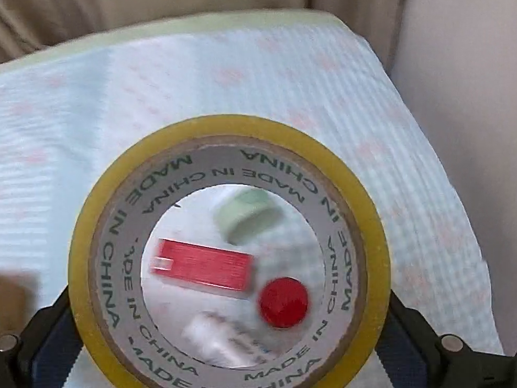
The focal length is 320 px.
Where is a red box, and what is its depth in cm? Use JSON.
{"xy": [205, 263], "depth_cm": 32.0}
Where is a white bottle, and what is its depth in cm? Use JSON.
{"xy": [221, 339], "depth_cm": 26.7}
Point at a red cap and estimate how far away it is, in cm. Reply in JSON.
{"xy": [284, 302], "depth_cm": 28.9}
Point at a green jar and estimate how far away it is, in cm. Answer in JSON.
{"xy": [247, 218], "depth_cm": 34.1}
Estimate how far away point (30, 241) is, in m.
0.387
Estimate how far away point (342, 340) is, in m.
0.082
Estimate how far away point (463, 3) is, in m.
0.425
